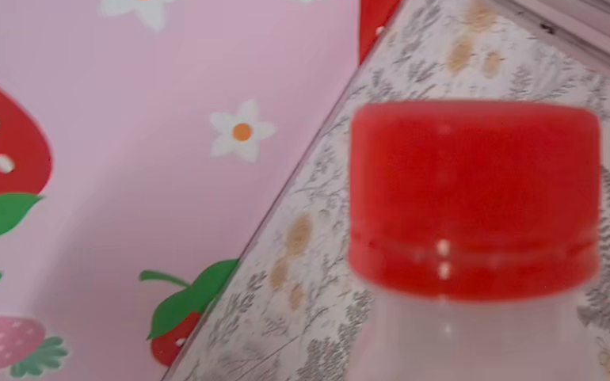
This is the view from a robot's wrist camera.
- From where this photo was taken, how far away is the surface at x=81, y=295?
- 62.4 centimetres
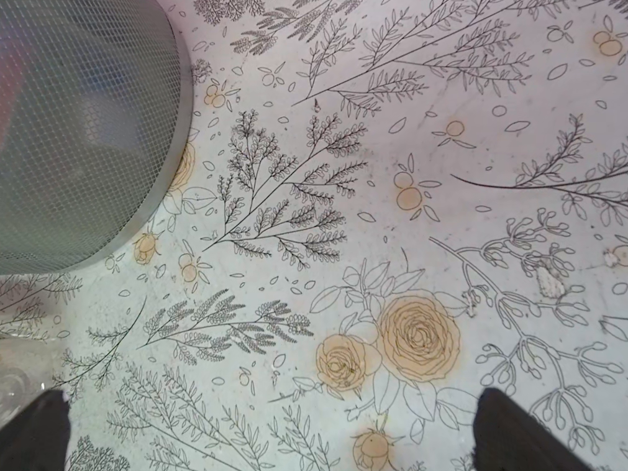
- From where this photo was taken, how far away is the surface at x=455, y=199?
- 22.7 centimetres
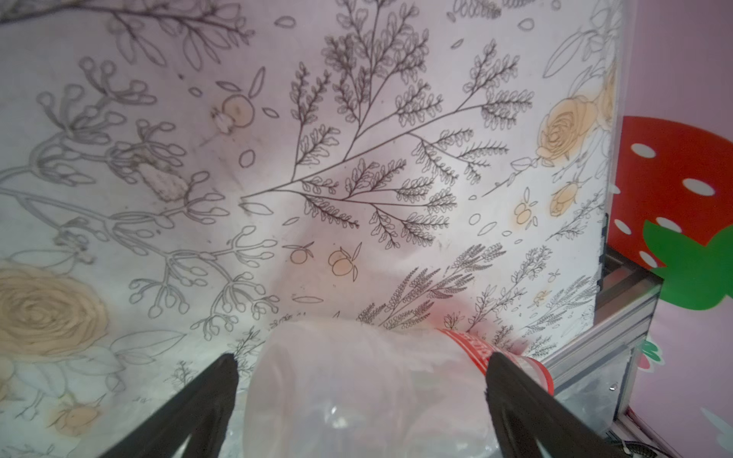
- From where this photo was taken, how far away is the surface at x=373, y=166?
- 10.2 centimetres
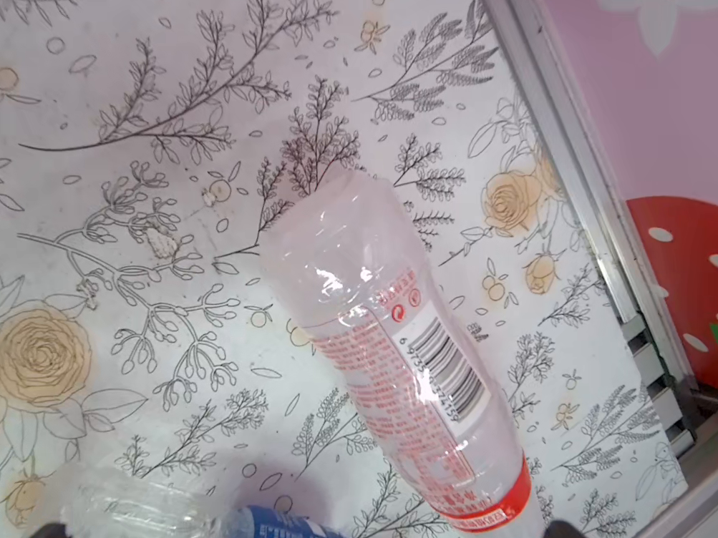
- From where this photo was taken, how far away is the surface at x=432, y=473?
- 18.8 centimetres
